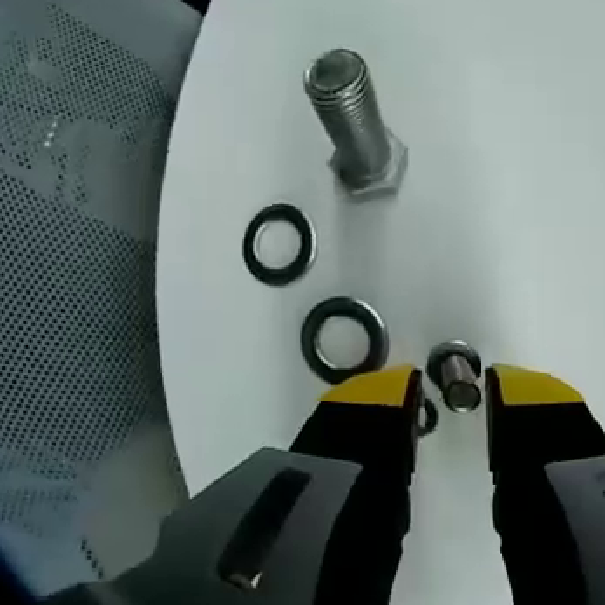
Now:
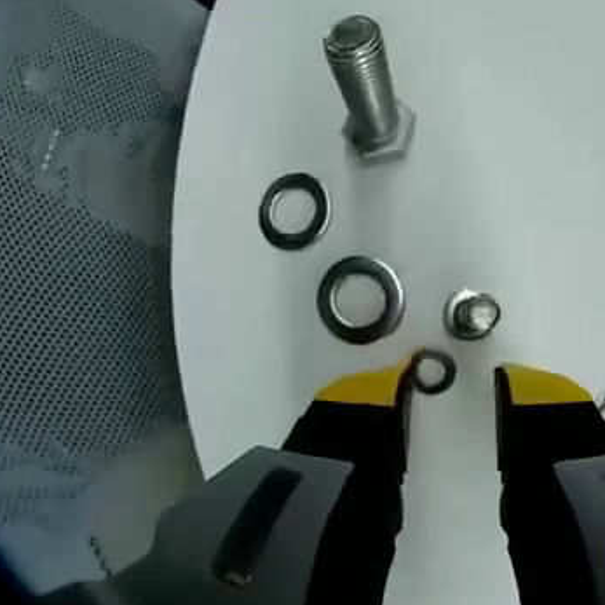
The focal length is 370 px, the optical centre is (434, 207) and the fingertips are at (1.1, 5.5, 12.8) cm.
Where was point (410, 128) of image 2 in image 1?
[402, 162]
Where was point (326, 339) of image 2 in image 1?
[310, 377]
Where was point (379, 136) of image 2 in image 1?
[368, 174]
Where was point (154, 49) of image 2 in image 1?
[146, 57]
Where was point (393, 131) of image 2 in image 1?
[383, 168]
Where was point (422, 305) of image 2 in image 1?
[409, 346]
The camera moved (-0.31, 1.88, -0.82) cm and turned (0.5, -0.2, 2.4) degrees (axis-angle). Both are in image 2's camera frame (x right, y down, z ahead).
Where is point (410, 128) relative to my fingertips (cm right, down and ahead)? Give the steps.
Same point in image 1: (402, 162)
Lens distortion: small
Corrected for the turn = (402, 162) rotated by (-0.5, 0.2, -2.4) degrees = (402, 167)
Disparity in y = 167 - 128 = 39 px
Pixels from centre = 167 - 207 = -40 px
Depth = (focal length * move down - pixels from centre * move ahead) / disparity = (370 * 1.88 - (-40) * (-0.82)) / 39 = (695.6 - 32.8) / 39 = 662.8 / 39 = 17.0 cm
Right of the camera = (x - centre x) * depth / focal length = (410 - 434) * 17.0 / 370 = -1.1 cm
Down from the camera = (y - centre y) * depth / focal length = (128 - 207) * 17.0 / 370 = -3.6 cm
Offset = (right, down, depth) - fingertips = (-1.1, -3.6, 17.0) - (1.1, 5.5, 12.8) = (-2.2, -9.1, 4.2) cm
Between the fingers? no
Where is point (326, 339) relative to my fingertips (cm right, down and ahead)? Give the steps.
Same point in image 1: (310, 377)
Lens distortion: too large to triangulate
Estimated depth: about 14.4 cm
Right of the camera: about -4.5 cm
Down from the camera: about 5.5 cm
Offset = (right, down, depth) - fingertips = (-4.5, 5.5, 14.4) - (1.1, 5.5, 12.8) = (-5.6, 0.0, 1.6) cm
Between the fingers? no
